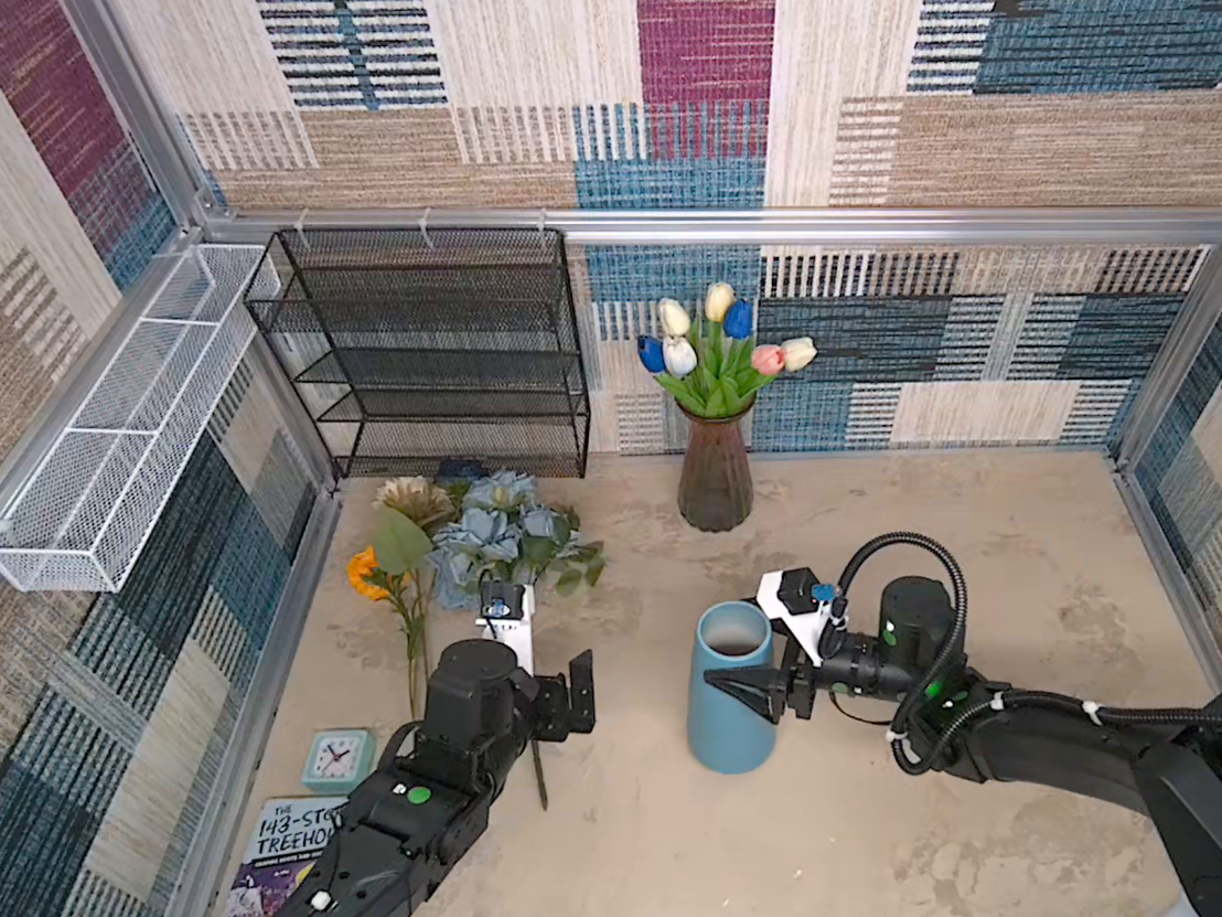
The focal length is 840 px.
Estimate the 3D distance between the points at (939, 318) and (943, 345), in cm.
4.9
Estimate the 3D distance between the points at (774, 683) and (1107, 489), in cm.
73.8
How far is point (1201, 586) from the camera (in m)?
1.130
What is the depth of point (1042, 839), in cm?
88.5
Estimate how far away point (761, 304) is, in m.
1.089
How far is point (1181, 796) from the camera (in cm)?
47.5
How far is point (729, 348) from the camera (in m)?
0.993
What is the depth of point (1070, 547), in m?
1.145
